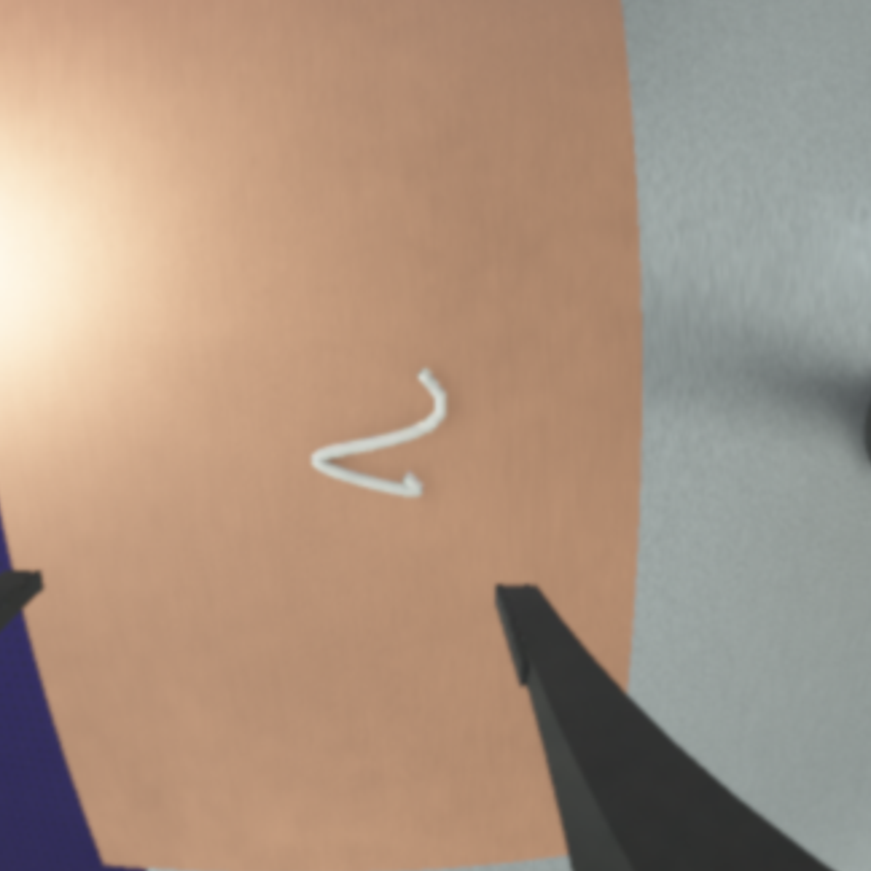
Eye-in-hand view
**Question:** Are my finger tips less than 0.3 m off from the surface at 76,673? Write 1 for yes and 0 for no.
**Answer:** 0

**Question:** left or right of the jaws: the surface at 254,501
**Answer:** left

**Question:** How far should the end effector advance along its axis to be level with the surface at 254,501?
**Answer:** 0.290 m

